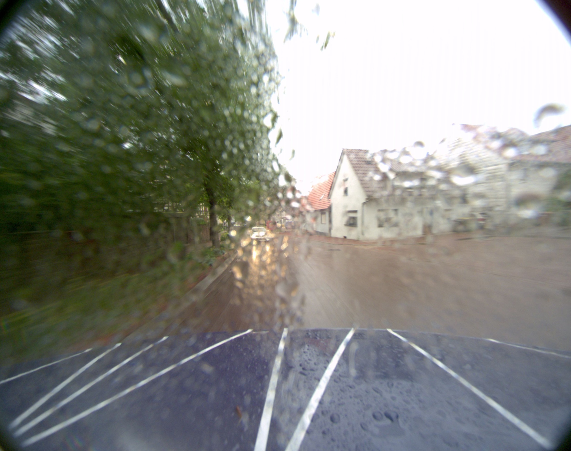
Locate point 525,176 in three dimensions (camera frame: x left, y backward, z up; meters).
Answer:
(-20.08, -16.84, 4.25)

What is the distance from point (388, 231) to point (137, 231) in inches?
581

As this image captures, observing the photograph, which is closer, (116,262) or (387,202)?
(116,262)

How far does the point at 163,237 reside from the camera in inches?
443

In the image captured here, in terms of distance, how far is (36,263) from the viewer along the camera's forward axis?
16.1 feet

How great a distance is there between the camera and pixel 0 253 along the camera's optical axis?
4.40m

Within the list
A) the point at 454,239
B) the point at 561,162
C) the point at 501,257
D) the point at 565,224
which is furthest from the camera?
the point at 561,162

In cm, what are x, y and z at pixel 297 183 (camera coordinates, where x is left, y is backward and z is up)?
(-185, -3411, 759)

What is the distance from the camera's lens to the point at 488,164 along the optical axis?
17356 mm

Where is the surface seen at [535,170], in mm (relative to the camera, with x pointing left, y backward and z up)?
(-20937, -16868, 4769)

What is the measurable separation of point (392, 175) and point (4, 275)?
689 inches

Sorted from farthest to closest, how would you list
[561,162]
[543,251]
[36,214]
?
[561,162]
[543,251]
[36,214]

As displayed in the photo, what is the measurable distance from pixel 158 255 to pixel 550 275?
14787mm

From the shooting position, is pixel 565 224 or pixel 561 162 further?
pixel 561 162

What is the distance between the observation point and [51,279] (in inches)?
206

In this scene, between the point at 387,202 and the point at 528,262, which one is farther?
the point at 387,202

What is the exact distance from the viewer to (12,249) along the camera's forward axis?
461 cm

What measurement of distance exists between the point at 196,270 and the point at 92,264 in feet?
12.4

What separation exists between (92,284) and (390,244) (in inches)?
549

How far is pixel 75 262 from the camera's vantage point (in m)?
7.05

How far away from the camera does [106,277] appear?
6.84 meters

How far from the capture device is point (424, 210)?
14.6 metres

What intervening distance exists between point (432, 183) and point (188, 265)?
16481 millimetres
